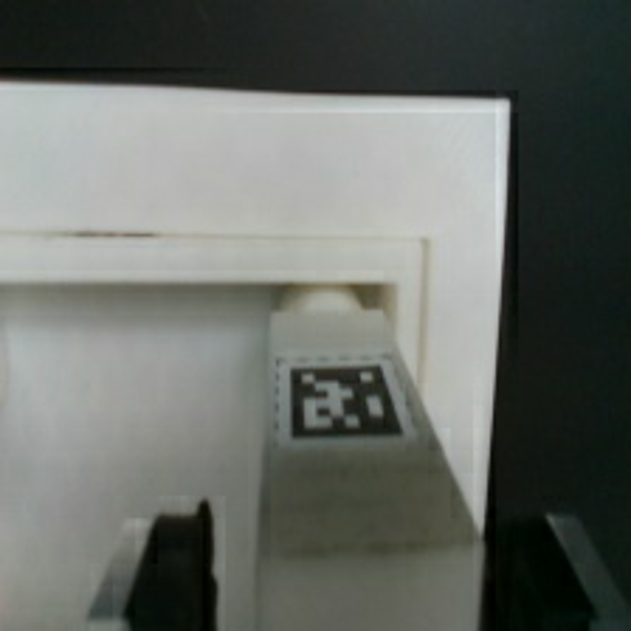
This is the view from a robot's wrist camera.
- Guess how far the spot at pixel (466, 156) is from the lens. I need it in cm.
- Around 11.4 cm.
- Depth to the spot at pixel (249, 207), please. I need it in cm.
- Around 11.1 cm.
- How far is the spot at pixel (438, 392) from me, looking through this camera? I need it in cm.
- Roughly 12.3 cm.
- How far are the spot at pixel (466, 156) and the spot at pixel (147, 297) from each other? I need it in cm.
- Straight line: 9.6 cm.
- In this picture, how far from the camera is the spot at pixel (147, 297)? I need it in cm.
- About 13.9 cm from the camera.
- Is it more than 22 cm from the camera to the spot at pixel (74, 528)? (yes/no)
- no
